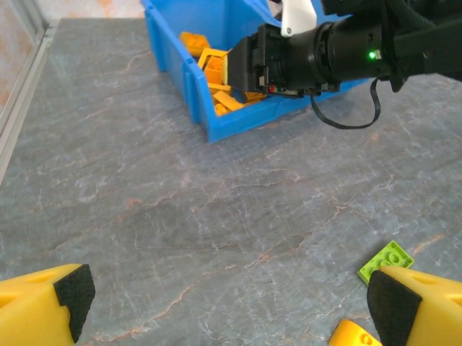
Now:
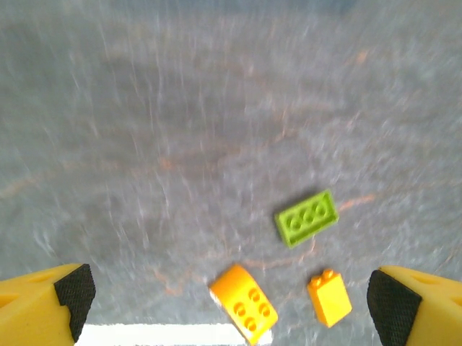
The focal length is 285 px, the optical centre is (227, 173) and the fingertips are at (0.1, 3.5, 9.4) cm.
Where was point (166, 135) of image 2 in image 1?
[258, 237]
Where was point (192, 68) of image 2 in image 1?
[259, 189]
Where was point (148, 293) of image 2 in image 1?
out of view
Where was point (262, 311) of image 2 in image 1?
out of view
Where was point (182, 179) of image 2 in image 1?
[279, 264]
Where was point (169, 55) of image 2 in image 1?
[243, 187]
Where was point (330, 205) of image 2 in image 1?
[402, 252]
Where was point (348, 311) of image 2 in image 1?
out of view
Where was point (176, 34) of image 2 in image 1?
[243, 173]
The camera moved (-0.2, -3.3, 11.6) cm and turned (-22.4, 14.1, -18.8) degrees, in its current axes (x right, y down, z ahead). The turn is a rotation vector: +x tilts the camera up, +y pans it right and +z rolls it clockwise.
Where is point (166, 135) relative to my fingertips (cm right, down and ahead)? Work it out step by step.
In image 1: (258, 237)
Lens distortion: small
With the camera's turn undone = (258, 237) rotated by (22.4, -14.1, 18.8) degrees = (184, 120)
Shift in x = 184 − 166 = 18 px
Pixels from centre = 184 − 227 = -43 px
Depth = (focal length × move right − pixels from centre × move ahead) ÷ shift = (285 × (-0.2) − (-43) × 11.6) ÷ 18 = (-57 − (-498.8)) ÷ 18 = 441.8 ÷ 18 = 24.5 cm
Right of the camera = (x − centre x) × depth ÷ focal length = (166 − 227) × 24.5 ÷ 285 = -5.2 cm
Down from the camera = (y − centre y) × depth ÷ focal length = (135 − 173) × 24.5 ÷ 285 = -3.3 cm
From the fingertips = (right, down, depth) − fingertips = (-5.2, -3.3, 24.5) − (0.1, 3.5, 9.4) = (-5.3, -6.8, 15.1) cm
Is that point where the fingertips would close? no
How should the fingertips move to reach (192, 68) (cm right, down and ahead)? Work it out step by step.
In image 1: (259, 189)
Lens distortion: small
With the camera's turn undone = (259, 189) rotated by (22.4, -14.1, 18.8) degrees = (201, 73)
Shift in x = 201 − 192 = 9 px, too small to triangulate
Depth by eye ≈ 25.2 cm
Right of the camera = (x − centre x) × depth ÷ focal length = (192 − 227) × 25.2 ÷ 285 = -3.1 cm
Down from the camera = (y − centre y) × depth ÷ focal length = (68 − 173) × 25.2 ÷ 285 = -9.3 cm
From the fingertips = (right, down, depth) − fingertips = (-3.1, -9.3, 25.2) − (0.1, 3.5, 9.4) = (-3.2, -12.8, 15.8) cm
Is that point where the fingertips would close? no
